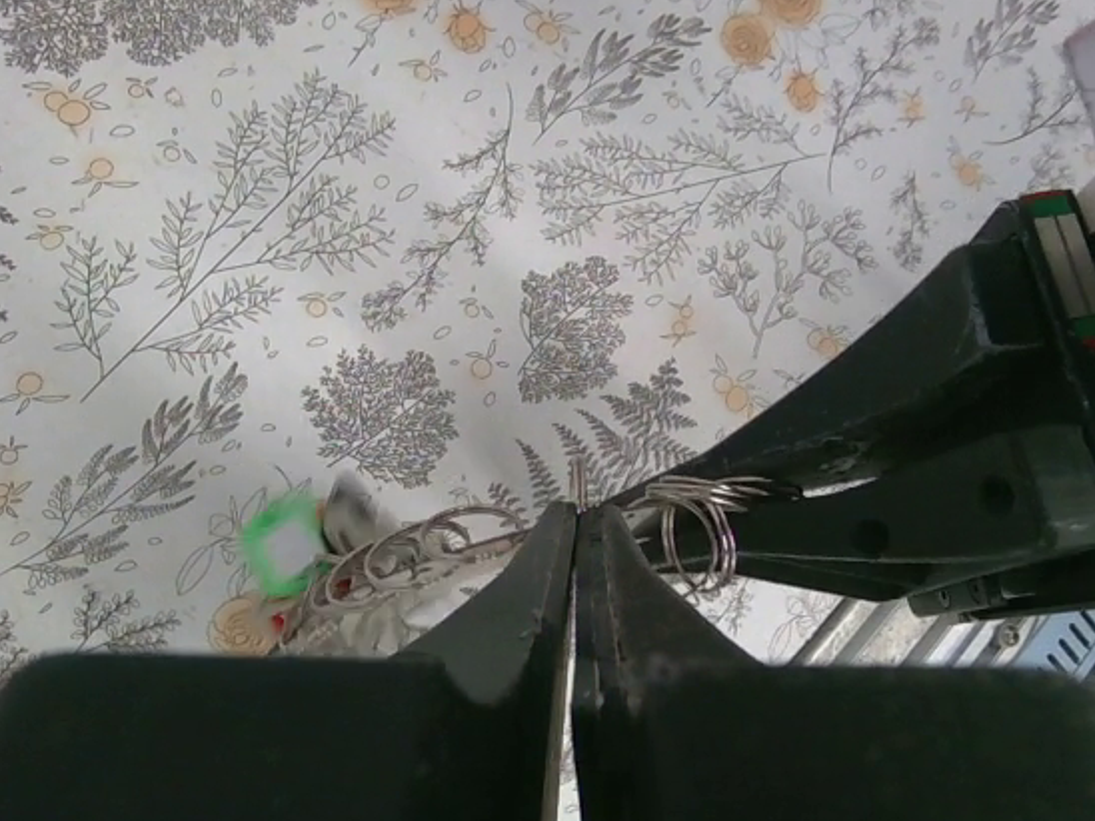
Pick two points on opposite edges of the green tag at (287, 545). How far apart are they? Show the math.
Physical span ≈ 3.0 cm
Edges: (245, 554), (321, 539)
Span in the image = √((321 − 245)² + (554 − 539)²) = 77 px
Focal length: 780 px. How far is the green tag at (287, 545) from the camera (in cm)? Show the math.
Distance = focal length × physical span / span in the image = 780 × 3.0 / 77 = 30.4 cm
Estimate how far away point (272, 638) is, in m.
0.303
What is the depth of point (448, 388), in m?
0.333
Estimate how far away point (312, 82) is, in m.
0.330
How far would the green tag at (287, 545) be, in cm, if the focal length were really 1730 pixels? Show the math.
Distance = focal length × physical span / span in the image = 1730 × 3.0 / 77 = 67.4 cm
